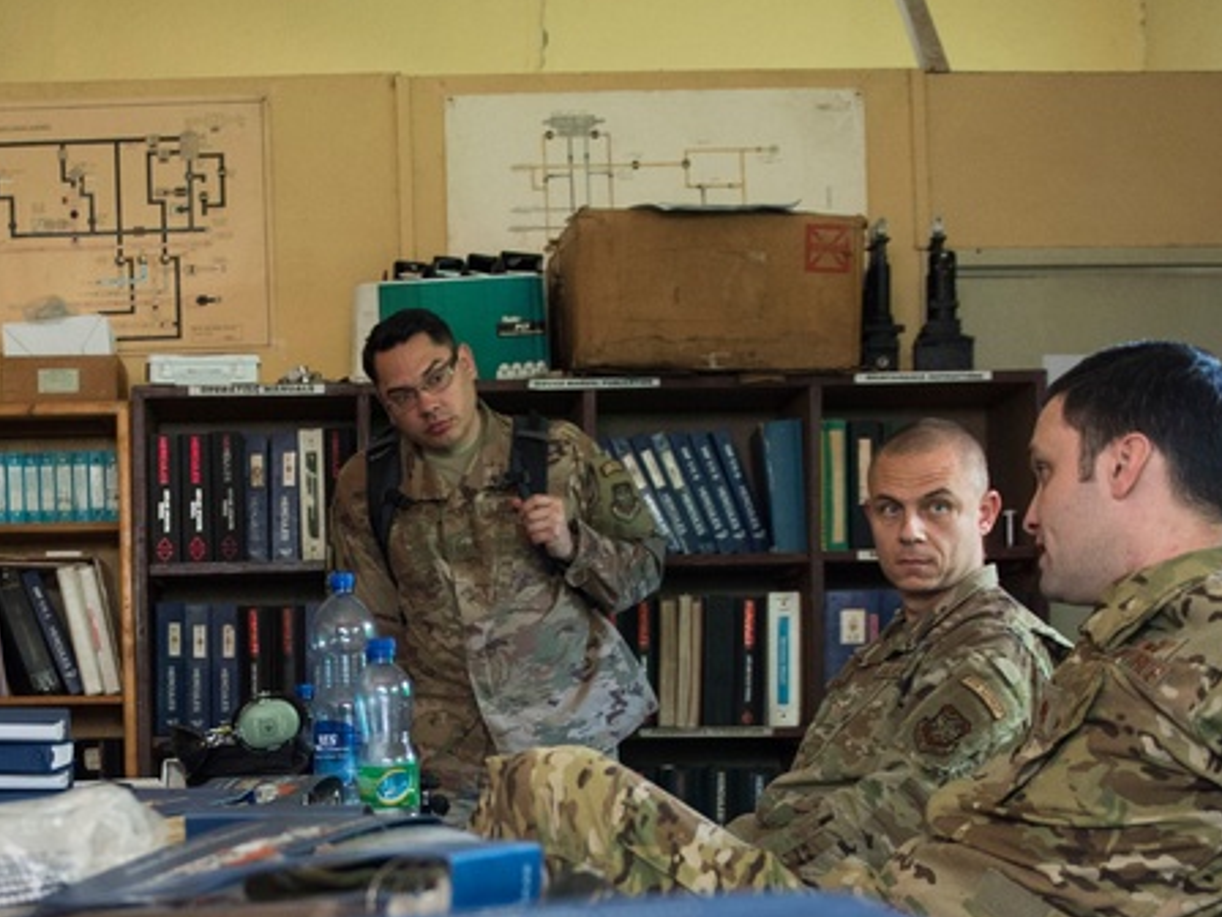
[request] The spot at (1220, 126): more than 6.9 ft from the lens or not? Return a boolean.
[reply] true
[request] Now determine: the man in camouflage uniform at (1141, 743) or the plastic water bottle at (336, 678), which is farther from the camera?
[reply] the plastic water bottle
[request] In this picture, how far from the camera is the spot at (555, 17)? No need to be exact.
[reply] about 17 ft
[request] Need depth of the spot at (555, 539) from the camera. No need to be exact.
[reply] about 14 ft
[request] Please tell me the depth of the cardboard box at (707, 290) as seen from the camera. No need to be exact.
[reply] about 14 ft
